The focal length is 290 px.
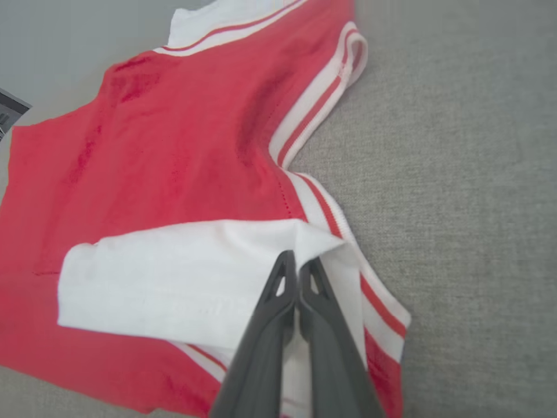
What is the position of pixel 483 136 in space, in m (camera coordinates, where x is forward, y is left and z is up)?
(0.105, -0.077, 0.027)

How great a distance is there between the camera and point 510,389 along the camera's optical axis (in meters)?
0.075

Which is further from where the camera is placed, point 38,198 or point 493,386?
point 38,198

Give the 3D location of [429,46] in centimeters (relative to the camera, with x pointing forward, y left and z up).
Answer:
(13.3, -6.9, 7.5)

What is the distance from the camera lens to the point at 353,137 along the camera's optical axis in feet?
0.433

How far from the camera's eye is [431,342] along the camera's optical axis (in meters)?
0.089

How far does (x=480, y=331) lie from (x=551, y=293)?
0.024m

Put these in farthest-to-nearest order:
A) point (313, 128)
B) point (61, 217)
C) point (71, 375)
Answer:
point (61, 217), point (71, 375), point (313, 128)

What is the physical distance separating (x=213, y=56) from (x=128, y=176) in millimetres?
100

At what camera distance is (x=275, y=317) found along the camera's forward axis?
2.87 inches

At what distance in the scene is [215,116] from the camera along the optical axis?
17.4cm

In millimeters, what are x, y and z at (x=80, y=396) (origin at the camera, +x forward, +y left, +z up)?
(168, 121, -115)

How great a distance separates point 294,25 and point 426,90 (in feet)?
0.299

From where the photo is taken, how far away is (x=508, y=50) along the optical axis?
0.113 meters

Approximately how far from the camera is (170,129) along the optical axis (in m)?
0.199

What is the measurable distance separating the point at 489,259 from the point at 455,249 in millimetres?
11

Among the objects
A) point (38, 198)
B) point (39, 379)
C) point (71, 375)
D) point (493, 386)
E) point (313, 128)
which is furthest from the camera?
point (38, 198)

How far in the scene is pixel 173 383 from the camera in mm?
127

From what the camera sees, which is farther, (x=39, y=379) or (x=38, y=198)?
(x=38, y=198)

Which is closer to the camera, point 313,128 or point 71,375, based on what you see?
point 313,128

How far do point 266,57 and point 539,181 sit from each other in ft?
0.482

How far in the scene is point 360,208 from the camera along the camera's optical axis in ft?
0.384

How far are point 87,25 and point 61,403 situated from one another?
2.433 ft
